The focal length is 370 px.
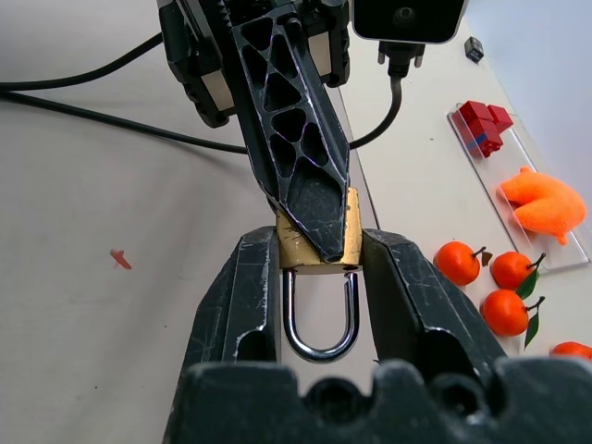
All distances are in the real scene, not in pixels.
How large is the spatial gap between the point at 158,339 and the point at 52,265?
7.3cm

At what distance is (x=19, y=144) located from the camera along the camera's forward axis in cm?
22.4

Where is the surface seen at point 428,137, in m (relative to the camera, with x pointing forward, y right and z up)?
(0.488, 0.183, 0.112)

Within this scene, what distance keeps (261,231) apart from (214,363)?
4.6cm

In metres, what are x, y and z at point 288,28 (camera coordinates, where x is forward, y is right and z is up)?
(0.115, -0.001, 0.061)

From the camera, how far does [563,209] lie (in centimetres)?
43.4

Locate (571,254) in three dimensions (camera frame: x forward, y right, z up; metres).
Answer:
(0.501, 0.386, -0.047)

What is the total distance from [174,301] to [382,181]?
25.2cm

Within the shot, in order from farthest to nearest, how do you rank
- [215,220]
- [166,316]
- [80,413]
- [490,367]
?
1. [215,220]
2. [166,316]
3. [80,413]
4. [490,367]

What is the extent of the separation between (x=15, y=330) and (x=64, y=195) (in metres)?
0.082

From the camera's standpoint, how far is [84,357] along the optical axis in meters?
0.192

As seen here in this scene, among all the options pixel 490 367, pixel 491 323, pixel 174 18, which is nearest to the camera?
pixel 490 367

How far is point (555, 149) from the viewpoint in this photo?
0.545 m

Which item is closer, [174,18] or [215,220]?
[174,18]

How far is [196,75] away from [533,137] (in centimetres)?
61.4

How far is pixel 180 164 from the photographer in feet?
0.909

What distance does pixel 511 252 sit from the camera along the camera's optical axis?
1.305 feet

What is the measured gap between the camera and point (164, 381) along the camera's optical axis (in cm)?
20.4

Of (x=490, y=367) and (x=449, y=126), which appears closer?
(x=490, y=367)

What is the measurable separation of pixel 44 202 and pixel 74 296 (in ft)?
0.202

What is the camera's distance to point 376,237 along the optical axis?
0.321ft

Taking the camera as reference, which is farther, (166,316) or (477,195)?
(477,195)

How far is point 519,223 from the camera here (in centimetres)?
44.8
